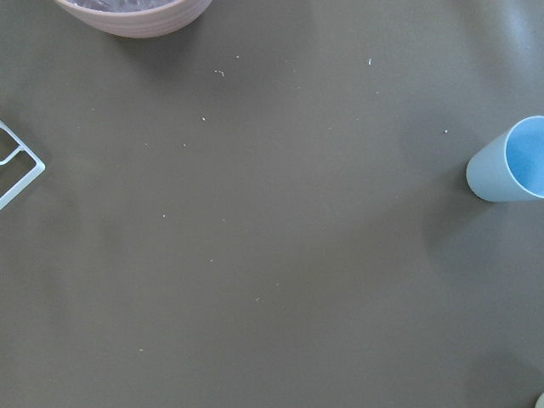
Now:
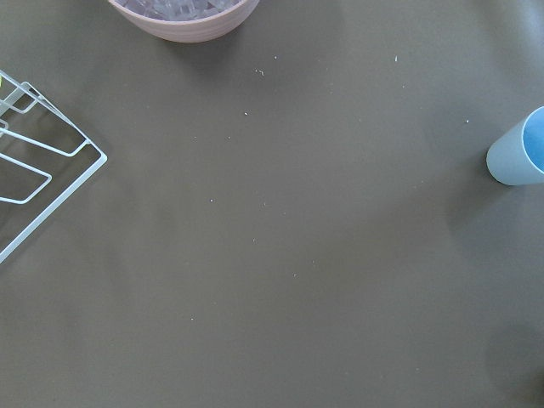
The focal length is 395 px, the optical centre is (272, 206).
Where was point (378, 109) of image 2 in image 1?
[350, 116]
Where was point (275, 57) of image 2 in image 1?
[238, 57]
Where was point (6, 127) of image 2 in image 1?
out of view
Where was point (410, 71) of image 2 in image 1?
[385, 76]
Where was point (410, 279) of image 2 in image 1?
[382, 304]
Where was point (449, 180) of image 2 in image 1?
[425, 195]
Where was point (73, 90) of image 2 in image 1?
[7, 89]
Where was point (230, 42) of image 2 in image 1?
[188, 38]
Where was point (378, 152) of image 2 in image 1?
[350, 164]
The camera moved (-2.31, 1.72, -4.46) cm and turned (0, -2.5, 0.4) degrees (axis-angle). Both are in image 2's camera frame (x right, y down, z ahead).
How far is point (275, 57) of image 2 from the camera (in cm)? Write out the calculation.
In image 1: (238, 57)
Lens distortion: small
Corrected for the turn = (238, 57) rotated by (0, 2.5, -0.4) degrees = (254, 58)
Shift in x = 254 - 275 = -21 px
Pixels from centre = 254 - 272 = -18 px
Depth = (focal length * move right - pixels from centre * move ahead) / shift = (395 * (-2.31) - (-18) * (-4.46)) / (-21) = (-912.45 - 80.28) / (-21) = -992.73 / (-21) = 47.3 cm
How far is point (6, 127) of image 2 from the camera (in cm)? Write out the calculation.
In image 1: out of view, so can't triangulate
Estimated depth: about 44.4 cm
